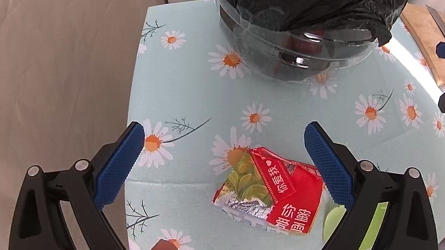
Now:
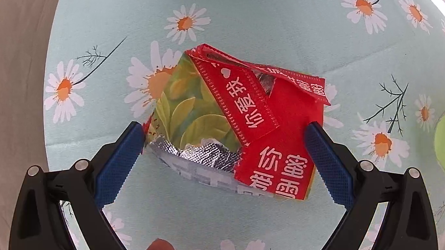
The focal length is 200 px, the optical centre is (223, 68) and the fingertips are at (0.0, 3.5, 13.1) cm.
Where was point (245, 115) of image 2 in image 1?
[277, 186]
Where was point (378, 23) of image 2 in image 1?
[377, 126]
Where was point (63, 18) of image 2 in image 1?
[146, 80]
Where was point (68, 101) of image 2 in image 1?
[156, 153]
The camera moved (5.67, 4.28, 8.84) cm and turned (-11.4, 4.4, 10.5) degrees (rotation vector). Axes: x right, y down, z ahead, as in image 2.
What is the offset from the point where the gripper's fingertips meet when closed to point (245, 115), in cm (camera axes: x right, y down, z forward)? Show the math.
Match in image 1: (277, 186)
Lens distortion: too large to triangulate
Depth by eye ~ 10.9 cm
Right of the camera = (x - centre x) * depth / focal length = (245 - 223) * 10.9 / 200 = 1.2 cm
Down from the camera = (y - centre y) * depth / focal length = (115 - 68) * 10.9 / 200 = 2.6 cm
From the fingertips = (right, down, depth) - fingertips = (1.2, 2.6, 10.9) - (0.0, 3.5, 13.1) = (1.2, -0.9, -2.2) cm
Would the fingertips close on that exact spot? maybe
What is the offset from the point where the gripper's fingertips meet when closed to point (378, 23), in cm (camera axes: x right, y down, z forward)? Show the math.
Match in image 1: (377, 126)
Lens distortion: too large to triangulate
Depth by eye ~ 15.3 cm
Right of the camera ~ 15.6 cm
Down from the camera ~ -4.5 cm
From the fingertips = (right, down, depth) - fingertips = (15.6, -4.5, 15.3) - (0.0, 3.5, 13.1) = (15.6, -8.0, 2.2) cm
Would the fingertips close on that exact spot? no
